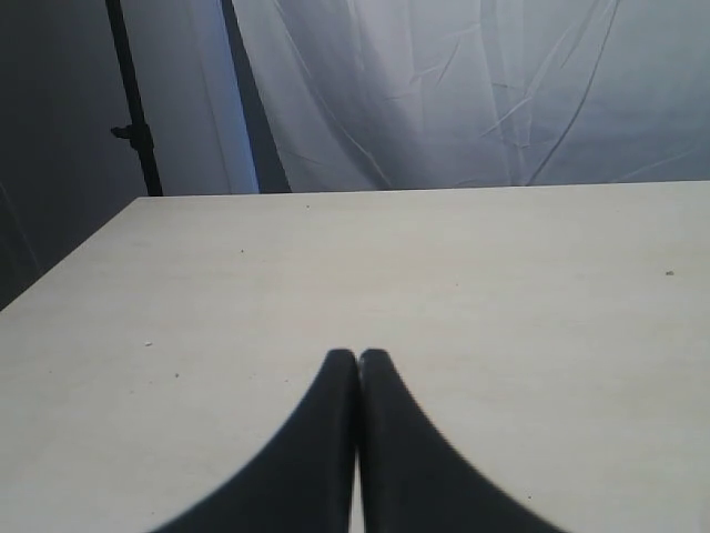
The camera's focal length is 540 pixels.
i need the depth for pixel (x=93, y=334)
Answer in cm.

About 48.2 cm.

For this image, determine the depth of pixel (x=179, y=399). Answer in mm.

401 mm or so.

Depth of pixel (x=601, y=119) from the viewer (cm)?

76.7 cm, roughly.

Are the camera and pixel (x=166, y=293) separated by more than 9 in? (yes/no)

Yes.

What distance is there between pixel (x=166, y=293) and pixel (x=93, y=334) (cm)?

About 7.5 cm apart.

